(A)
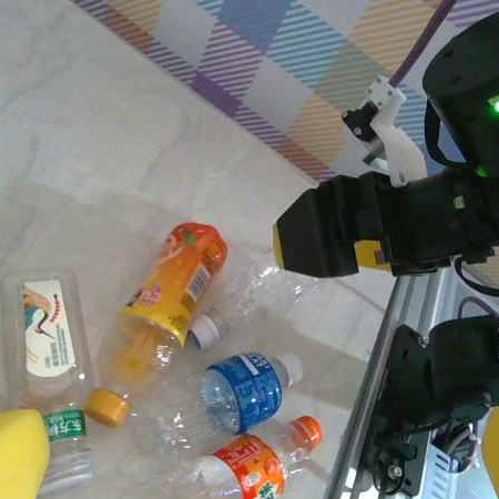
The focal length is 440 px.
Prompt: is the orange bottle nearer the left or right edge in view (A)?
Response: Left.

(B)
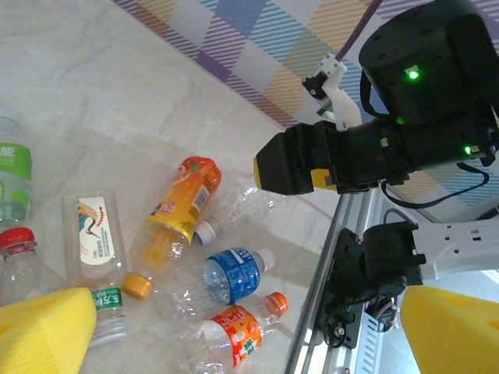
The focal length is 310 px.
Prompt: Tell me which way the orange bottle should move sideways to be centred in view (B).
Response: Right.

